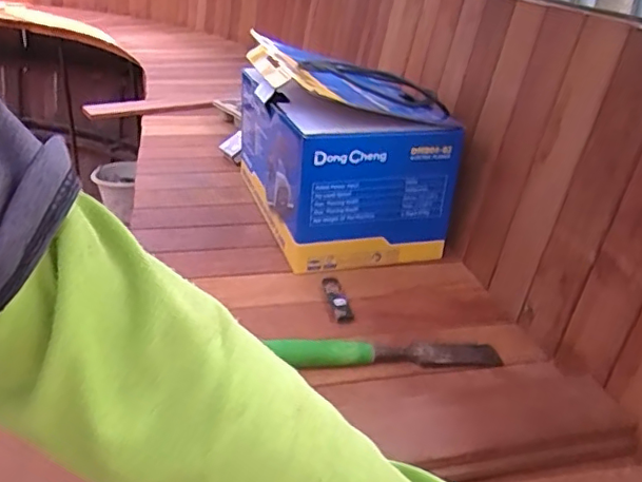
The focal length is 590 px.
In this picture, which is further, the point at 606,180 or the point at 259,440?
the point at 606,180

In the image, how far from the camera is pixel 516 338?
62.8cm

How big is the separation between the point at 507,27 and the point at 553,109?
0.460 feet

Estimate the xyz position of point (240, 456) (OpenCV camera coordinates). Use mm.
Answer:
(-32, 84, 238)

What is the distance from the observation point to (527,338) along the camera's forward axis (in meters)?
0.63

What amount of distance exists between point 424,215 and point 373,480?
503mm

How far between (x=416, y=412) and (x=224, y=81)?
1199 millimetres

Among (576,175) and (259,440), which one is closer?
(259,440)

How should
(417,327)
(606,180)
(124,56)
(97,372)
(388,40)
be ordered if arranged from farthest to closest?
(124,56) → (388,40) → (417,327) → (606,180) → (97,372)

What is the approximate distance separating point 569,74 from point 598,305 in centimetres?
24.3

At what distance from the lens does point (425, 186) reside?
0.72m

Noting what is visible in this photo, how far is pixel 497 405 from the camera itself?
1.692 feet

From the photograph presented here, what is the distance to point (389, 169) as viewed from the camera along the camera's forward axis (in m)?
0.69

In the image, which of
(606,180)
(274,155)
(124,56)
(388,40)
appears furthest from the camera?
(124,56)

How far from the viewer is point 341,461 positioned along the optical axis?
0.26m

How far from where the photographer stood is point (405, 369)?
0.58 meters

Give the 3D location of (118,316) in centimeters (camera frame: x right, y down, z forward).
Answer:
(-7.8, 2.9, 22.9)

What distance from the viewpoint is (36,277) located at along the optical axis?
8.31 inches

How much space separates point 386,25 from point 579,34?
586mm

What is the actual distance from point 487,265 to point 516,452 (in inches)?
11.54

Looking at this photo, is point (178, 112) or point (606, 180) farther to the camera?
point (178, 112)

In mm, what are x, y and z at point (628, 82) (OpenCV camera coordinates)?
(281, -145, 539)

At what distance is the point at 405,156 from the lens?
685 millimetres
